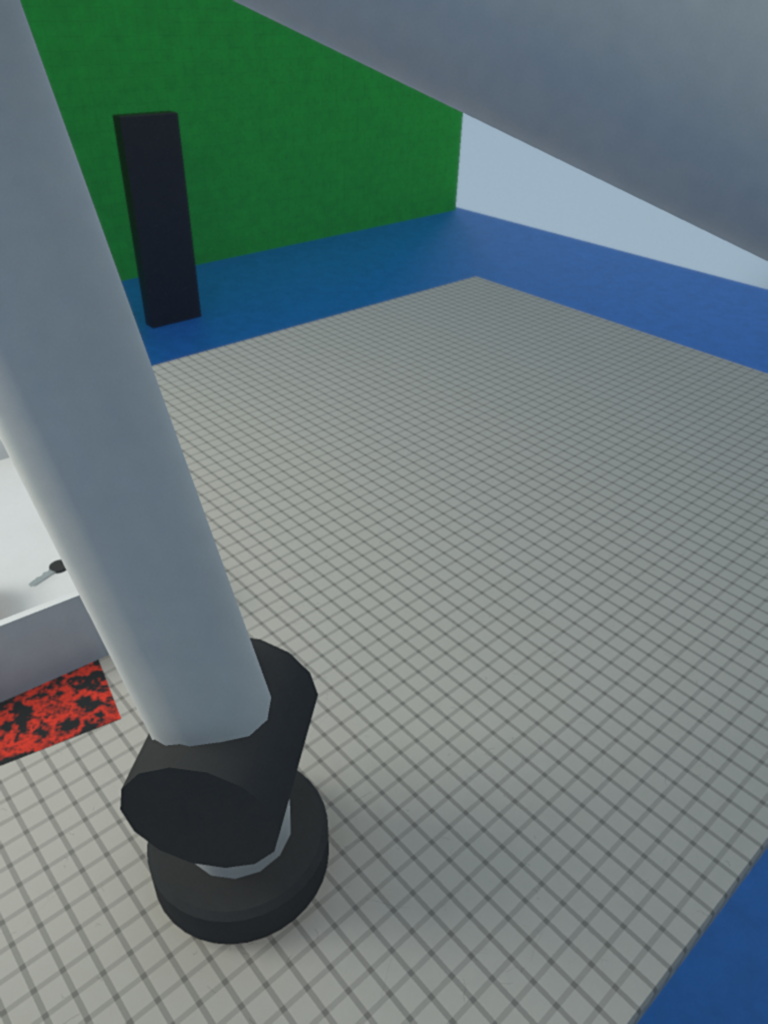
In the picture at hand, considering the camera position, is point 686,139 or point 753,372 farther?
point 753,372

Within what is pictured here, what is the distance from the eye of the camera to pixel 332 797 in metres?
0.550

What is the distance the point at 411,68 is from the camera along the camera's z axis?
226mm

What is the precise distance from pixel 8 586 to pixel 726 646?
684 millimetres

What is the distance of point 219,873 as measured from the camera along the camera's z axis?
461 millimetres

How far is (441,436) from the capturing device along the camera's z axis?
3.298 ft

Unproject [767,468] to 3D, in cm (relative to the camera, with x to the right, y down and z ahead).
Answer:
(49.1, -5.6, 95.8)

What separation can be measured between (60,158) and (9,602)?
21.57 inches

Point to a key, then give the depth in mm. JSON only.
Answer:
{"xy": [52, 570], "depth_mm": 743}

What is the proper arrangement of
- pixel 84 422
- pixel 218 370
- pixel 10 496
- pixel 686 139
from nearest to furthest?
pixel 686 139 < pixel 84 422 < pixel 10 496 < pixel 218 370

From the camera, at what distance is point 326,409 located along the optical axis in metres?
1.062

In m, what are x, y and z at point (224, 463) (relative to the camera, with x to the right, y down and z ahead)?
(-0.199, -0.061, 0.933)

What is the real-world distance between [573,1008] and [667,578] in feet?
1.435

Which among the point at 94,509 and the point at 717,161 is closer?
the point at 717,161

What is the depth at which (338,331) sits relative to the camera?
1.308 metres

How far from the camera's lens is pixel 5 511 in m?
0.830

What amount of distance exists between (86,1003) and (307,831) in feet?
0.507

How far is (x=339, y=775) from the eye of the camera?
22.26 inches
